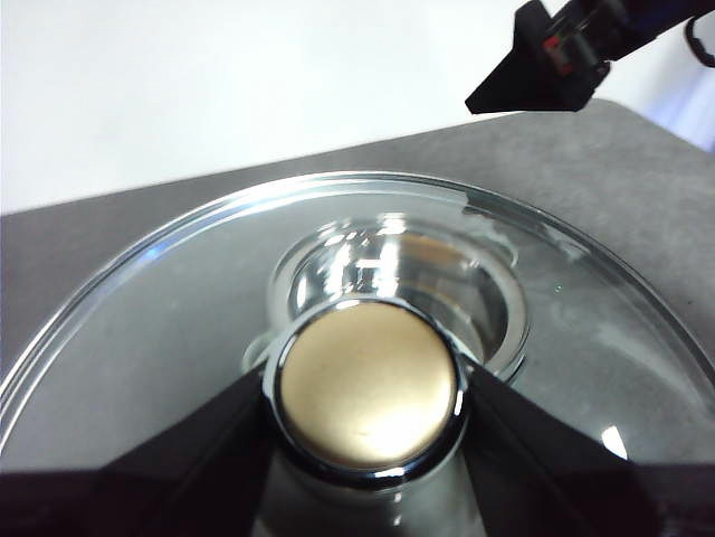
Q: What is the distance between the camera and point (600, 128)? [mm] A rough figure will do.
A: 1034 millimeters
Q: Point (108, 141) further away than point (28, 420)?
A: yes
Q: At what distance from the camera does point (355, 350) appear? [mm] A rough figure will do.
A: 103 millimeters
